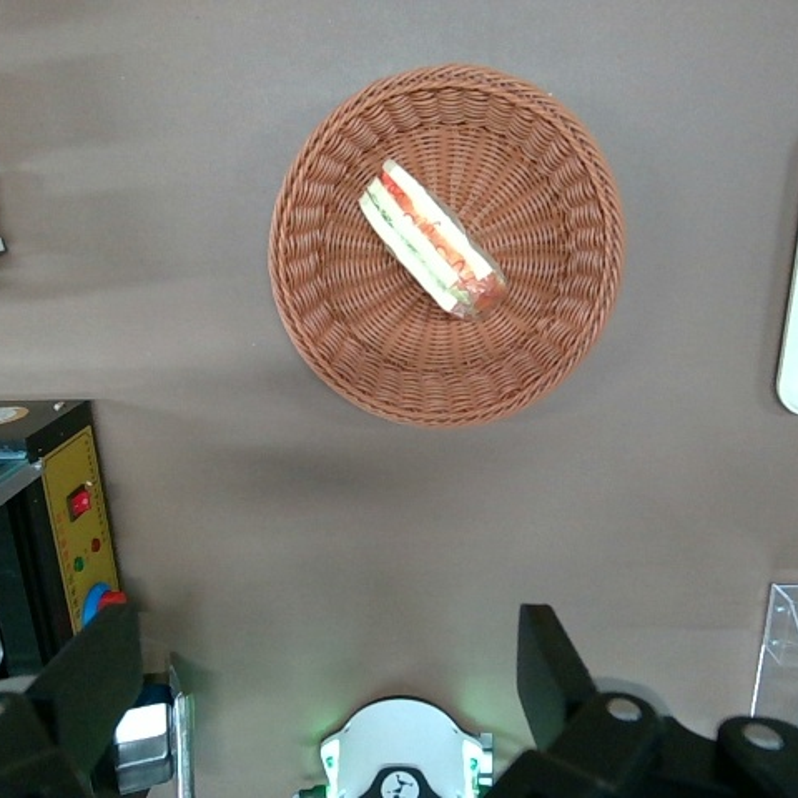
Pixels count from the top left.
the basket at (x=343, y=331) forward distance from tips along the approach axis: 45 cm
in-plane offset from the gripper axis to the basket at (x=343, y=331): left by 2 cm and up by 5 cm
